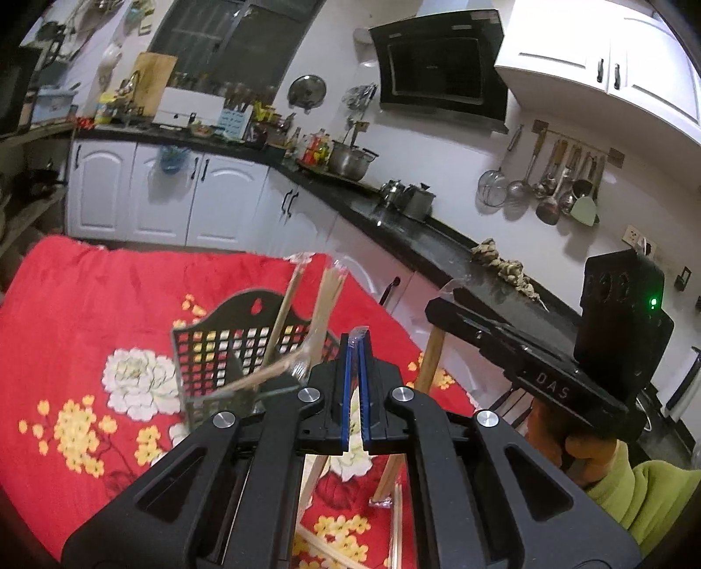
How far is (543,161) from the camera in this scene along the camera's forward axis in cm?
81.3

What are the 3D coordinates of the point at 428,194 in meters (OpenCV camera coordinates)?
(0.360, -0.385, 1.169)

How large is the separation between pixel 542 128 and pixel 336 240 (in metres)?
1.004

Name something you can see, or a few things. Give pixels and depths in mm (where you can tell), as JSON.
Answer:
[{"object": "black countertop", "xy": [415, 236]}, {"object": "green sleeve", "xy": [648, 490]}, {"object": "black perforated utensil basket", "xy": [218, 346], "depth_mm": 246}, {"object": "red flowered cloth", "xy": [87, 306]}]

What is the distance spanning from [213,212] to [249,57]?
130.3 centimetres

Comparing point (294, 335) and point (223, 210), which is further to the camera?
point (223, 210)

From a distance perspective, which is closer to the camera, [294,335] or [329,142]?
[294,335]

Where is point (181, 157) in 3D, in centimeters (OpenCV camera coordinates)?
(-88.3, -63.6, 111.0)

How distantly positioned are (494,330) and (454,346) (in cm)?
45.9

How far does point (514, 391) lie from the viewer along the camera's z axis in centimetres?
42.7

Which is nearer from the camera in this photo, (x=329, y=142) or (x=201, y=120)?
(x=201, y=120)

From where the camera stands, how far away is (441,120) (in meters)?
1.206

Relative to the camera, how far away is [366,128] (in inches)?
66.43

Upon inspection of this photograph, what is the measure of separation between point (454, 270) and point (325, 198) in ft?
1.837

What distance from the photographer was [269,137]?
171.7 cm

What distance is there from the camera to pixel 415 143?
1.350m

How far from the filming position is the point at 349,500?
8.80 inches

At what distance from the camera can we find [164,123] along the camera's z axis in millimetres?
1328
